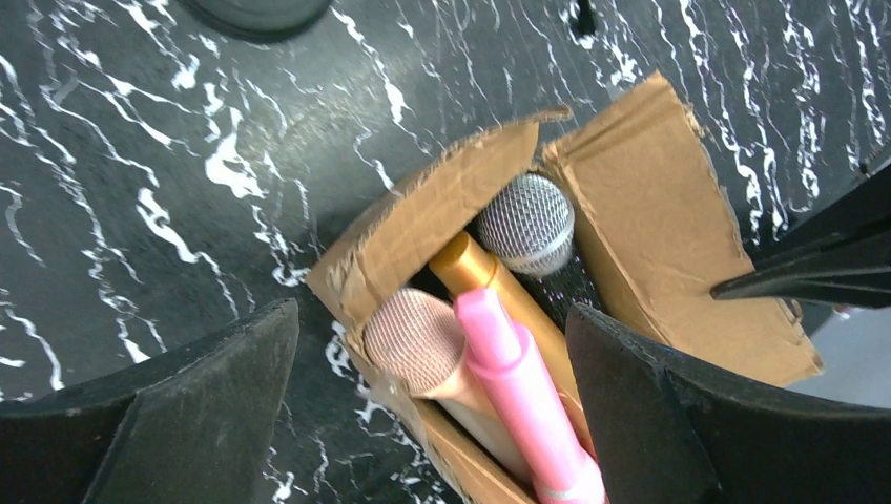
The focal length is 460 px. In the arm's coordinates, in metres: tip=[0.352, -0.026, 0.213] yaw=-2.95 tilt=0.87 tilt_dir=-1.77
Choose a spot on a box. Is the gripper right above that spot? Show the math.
Box: at (657, 233)
Where the gripper would land: (382, 287)
Offset right in the picture: about 0.146 m
Offset up in the picture: about 0.022 m
Picture right, in the arm's axes = (cos(yaw), sin(yaw)) = (cos(-2.95), sin(-2.95)) = (-0.982, -0.190)
Picture up, in the arm's axes = (-sin(yaw), cos(yaw)) = (0.190, -0.982)
Move = offset right * picture right + offset up * picture up = 0.146 * (-0.982, -0.190) + 0.022 * (0.190, -0.982) = (-0.139, -0.049) m
New position = tip + move = (0.352, -0.026) + (-0.139, -0.049) = (0.213, -0.075) m
Length of the move = sqrt((-0.139)^2 + (-0.049)^2) = 0.147 m
Lined up (within 0.02 m)? 0.147 >= 0.02, so no
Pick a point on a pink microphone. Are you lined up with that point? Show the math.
Pink microphone: at (505, 364)
Where the gripper would land: (382, 287)
Offset right in the picture: about 0.052 m
Offset up in the picture: about -0.036 m
Picture right, in the arm's axes = (cos(yaw), sin(yaw)) = (cos(-2.95), sin(-2.95)) = (-0.982, -0.190)
Picture up, in the arm's axes = (-sin(yaw), cos(yaw)) = (0.190, -0.982)
Move = offset right * picture right + offset up * picture up = 0.052 * (-0.982, -0.190) + (-0.036) * (0.190, -0.982) = (-0.058, 0.025) m
New position = tip + move = (0.352, -0.026) + (-0.058, 0.025) = (0.294, -0.001) m
Length of the move = sqrt((-0.058)^2 + 0.025^2) = 0.063 m
Lined up (within 0.02 m)? 0.063 >= 0.02, so no
